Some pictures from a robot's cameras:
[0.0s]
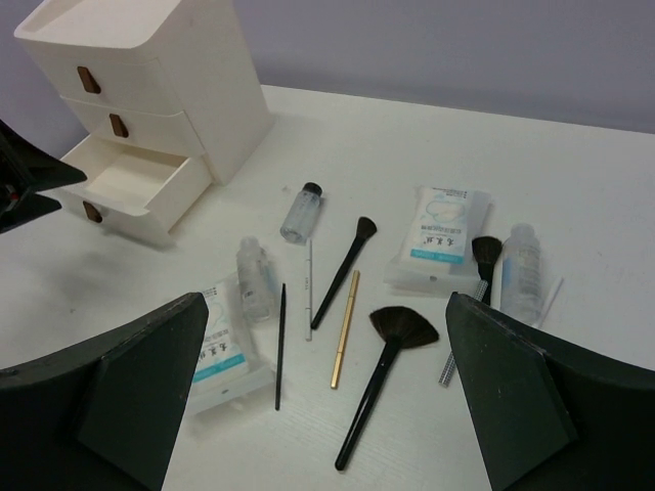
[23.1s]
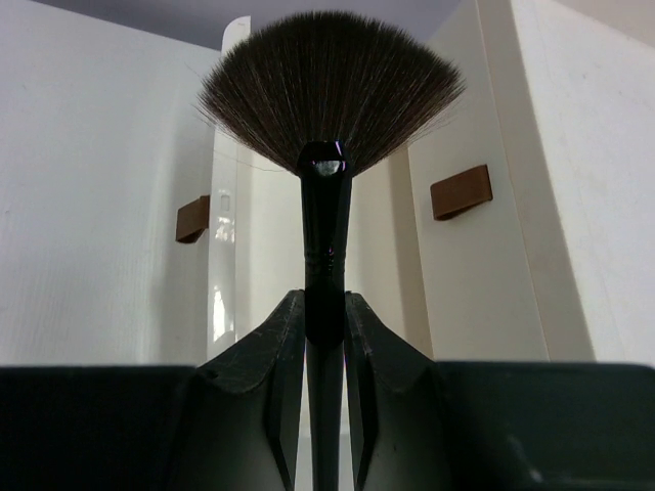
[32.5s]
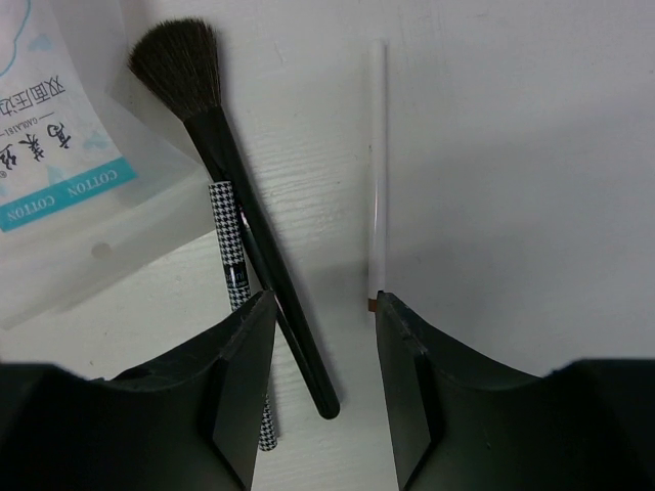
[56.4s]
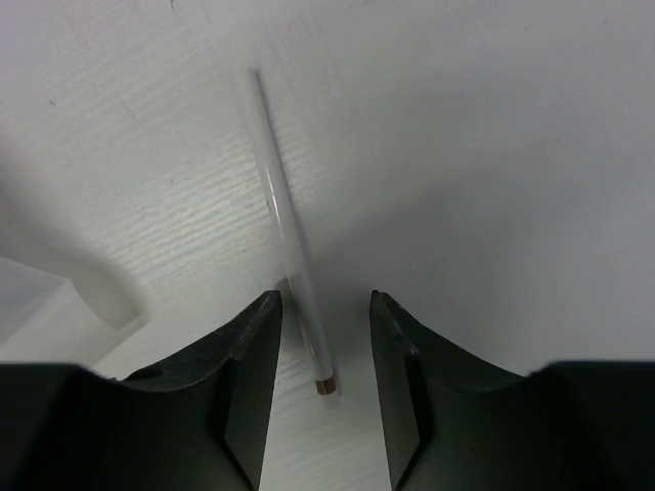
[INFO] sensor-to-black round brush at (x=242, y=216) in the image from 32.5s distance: 17.7 centimeters
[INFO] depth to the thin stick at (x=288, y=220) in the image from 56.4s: 14.7 centimeters
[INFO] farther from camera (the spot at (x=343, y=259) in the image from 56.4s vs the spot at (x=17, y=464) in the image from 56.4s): the spot at (x=343, y=259) in the image from 56.4s
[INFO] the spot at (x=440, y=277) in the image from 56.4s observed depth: 14.9 centimeters
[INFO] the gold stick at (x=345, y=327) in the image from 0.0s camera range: 47.5 centimeters
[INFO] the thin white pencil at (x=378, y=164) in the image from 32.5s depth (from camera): 18.1 centimeters
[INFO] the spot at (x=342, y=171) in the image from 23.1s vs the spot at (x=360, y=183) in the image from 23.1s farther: the spot at (x=360, y=183) in the image from 23.1s
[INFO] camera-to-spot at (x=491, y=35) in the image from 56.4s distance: 13.4 centimeters
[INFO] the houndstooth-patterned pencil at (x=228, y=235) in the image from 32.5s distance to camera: 17.3 centimeters
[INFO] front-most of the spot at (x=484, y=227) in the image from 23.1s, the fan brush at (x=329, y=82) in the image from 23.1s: the fan brush at (x=329, y=82) in the image from 23.1s
